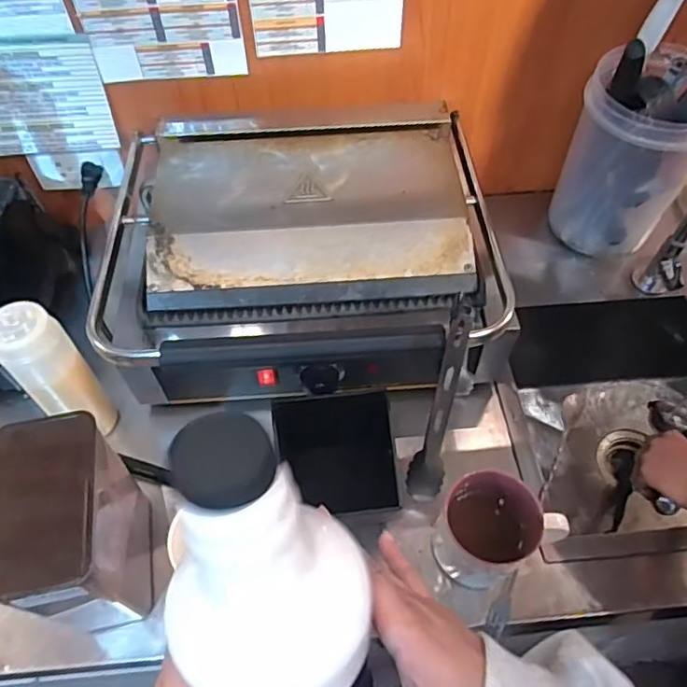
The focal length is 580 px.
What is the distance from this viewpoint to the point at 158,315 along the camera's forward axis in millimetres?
592

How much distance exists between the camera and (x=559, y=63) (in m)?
0.722

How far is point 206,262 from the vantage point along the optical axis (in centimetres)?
59.4

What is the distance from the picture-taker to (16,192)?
0.712 meters

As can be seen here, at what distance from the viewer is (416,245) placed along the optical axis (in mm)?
597

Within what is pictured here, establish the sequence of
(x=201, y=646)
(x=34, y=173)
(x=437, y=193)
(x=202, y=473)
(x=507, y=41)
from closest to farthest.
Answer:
1. (x=202, y=473)
2. (x=201, y=646)
3. (x=437, y=193)
4. (x=507, y=41)
5. (x=34, y=173)

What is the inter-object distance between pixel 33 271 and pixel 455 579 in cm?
62.4

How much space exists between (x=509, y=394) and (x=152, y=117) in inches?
22.12

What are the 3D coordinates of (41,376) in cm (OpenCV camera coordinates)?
(-29.5, 3.2, 56.4)

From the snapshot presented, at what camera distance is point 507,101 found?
29.96 inches

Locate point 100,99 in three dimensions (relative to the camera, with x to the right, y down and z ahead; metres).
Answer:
(-0.297, -0.298, 0.704)

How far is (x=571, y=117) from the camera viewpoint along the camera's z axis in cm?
77.6

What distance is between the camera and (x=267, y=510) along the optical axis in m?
0.213

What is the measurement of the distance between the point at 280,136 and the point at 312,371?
0.919 ft

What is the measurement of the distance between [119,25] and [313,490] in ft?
1.817

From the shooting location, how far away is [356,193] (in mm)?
627

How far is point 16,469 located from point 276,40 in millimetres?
532

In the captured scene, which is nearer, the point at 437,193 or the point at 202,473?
the point at 202,473

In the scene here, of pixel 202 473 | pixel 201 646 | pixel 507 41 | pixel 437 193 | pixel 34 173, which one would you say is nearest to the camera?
pixel 202 473

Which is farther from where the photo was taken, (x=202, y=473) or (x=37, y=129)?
(x=37, y=129)

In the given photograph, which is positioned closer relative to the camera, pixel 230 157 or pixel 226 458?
pixel 226 458

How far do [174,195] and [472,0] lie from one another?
15.81 inches

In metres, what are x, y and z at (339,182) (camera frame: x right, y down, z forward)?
(-0.005, -0.177, 0.634)
